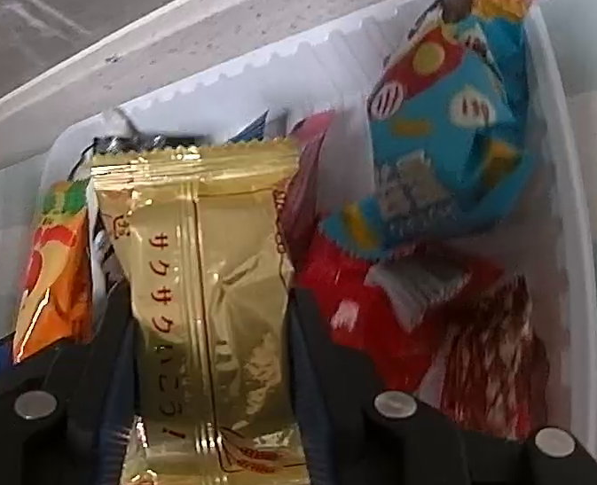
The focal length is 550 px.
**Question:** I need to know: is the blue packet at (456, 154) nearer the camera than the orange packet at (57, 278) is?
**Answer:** Yes.

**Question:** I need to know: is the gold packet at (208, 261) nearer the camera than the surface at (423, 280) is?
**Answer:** Yes.

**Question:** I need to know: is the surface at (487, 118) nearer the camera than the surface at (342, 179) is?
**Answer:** Yes.

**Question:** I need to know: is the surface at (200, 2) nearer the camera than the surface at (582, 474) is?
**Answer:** No.

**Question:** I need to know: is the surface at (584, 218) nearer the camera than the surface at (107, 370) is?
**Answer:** No.

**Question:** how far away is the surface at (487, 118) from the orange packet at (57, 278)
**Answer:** 5.3 inches.

